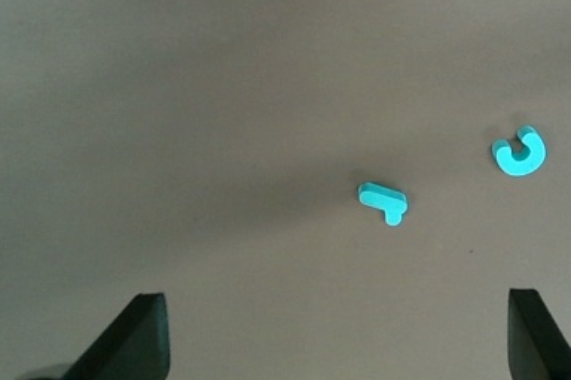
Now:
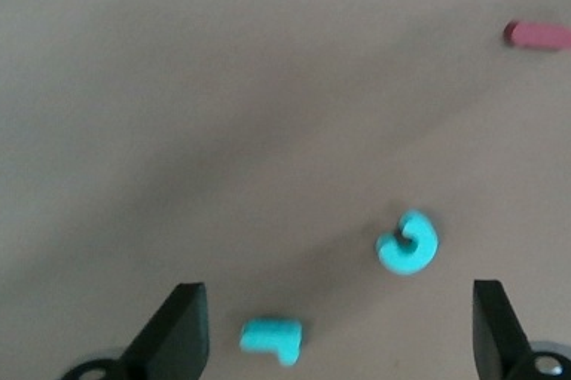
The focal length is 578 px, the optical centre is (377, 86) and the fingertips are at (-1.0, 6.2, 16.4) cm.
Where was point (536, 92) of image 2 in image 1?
out of view
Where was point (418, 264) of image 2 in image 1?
[524, 171]
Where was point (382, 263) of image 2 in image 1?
[496, 162]
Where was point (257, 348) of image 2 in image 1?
[371, 204]
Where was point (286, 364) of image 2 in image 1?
[390, 224]
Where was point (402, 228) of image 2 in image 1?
[520, 138]
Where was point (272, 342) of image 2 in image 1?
[384, 203]
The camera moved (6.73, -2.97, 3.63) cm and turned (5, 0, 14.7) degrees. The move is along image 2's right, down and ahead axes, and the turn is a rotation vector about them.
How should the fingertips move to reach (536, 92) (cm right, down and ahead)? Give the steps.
Same point in image 1: out of view, so can't triangulate
Depth by eye ≈ 24.5 cm
Right of the camera = (x - centre x) * depth / focal length = (536 - 377) * 24.5 / 578 = 6.7 cm
Down from the camera = (y - centre y) * depth / focal length = (92 - 86) * 24.5 / 578 = 0.3 cm
Offset = (right, down, depth) - fingertips = (6.7, 0.3, 24.5) - (-1.0, 6.2, 16.4) = (7.7, -5.9, 8.1) cm
Would closing now pinch that exact spot? no
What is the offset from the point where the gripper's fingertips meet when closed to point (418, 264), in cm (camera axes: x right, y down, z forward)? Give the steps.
Same point in image 1: (524, 171)
Lens distortion: small
With the camera's turn undone = (524, 171) rotated by (-5, 0, -14.7) degrees = (550, 182)
Parallax in x = 550 - 418 = 132 px
Pixels from centre = 550 - 377 = 173 px
Depth = (focal length * move right - pixels from centre * move ahead) / parallax = (578 * 6.73 - 173 * 3.63) / 132 = (3889.94 - 627.99) / 132 = 3261.95 / 132 = 24.7 cm
Right of the camera = (x - centre x) * depth / focal length = (418 - 377) * 24.7 / 578 = 1.8 cm
Down from the camera = (y - centre y) * depth / focal length = (264 - 86) * 24.7 / 578 = 7.6 cm
Offset = (right, down, depth) - fingertips = (1.8, 7.6, 24.7) - (-1.0, 6.2, 16.4) = (2.8, 1.4, 8.3) cm
Would closing now pinch that exact spot? no
